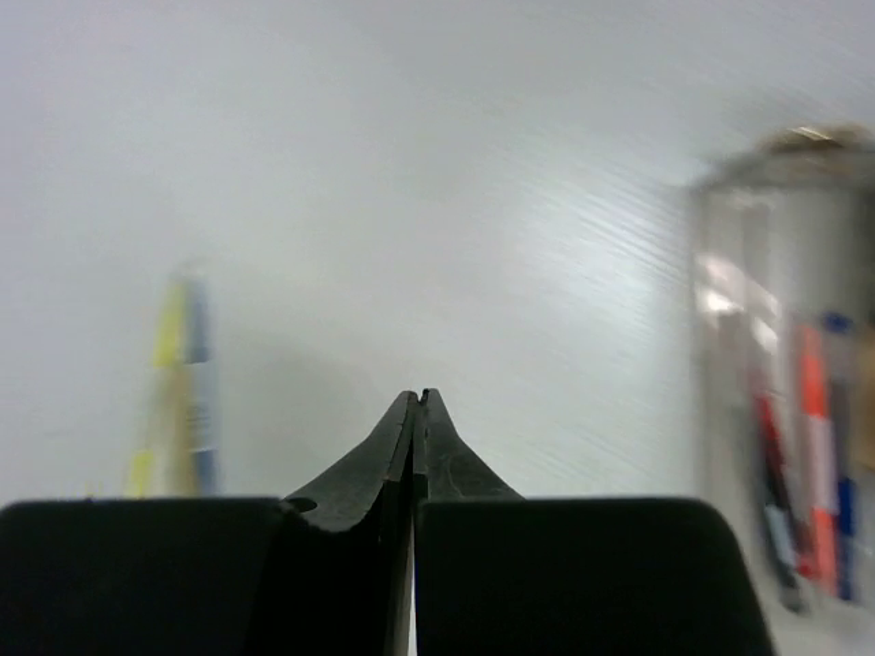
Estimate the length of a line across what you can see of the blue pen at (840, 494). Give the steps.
Real span ~ 14.5 cm
Endpoints: (837, 313), (842, 599)
Span in pixels = sqrt((842 - 837)**2 + (599 - 313)**2) = 286 px
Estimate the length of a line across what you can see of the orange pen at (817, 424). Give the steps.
Real span ~ 13.6 cm
Endpoints: (811, 326), (830, 593)
Span in pixels = sqrt((830 - 811)**2 + (593 - 326)**2) = 268 px
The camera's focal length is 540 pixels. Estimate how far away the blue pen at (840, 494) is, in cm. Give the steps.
Depth = focal length * real span / span in pixels = 540 * 14.5 / 286 = 27.4 cm
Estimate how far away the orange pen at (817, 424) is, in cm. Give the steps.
Depth = focal length * real span / span in pixels = 540 * 13.6 / 268 = 27.4 cm
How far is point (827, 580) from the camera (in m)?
0.27
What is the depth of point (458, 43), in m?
0.27
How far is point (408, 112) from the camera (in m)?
0.28
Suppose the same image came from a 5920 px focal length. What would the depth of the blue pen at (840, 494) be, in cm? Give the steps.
Depth = focal length * real span / span in pixels = 5920 * 14.5 / 286 = 300.1 cm
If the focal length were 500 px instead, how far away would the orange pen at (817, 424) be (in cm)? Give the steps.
Depth = focal length * real span / span in pixels = 500 * 13.6 / 268 = 25.4 cm
